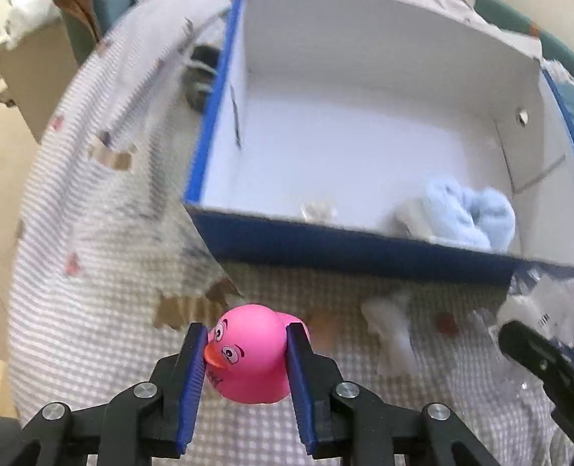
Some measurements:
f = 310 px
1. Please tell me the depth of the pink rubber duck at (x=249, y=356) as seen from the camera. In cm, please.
10.2
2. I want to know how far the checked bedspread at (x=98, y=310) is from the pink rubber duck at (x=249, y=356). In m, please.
0.163
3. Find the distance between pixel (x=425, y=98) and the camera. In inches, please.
12.8
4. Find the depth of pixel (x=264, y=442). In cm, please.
15.0
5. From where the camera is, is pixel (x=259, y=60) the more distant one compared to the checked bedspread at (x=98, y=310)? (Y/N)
Y.
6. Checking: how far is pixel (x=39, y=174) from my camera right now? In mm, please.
258
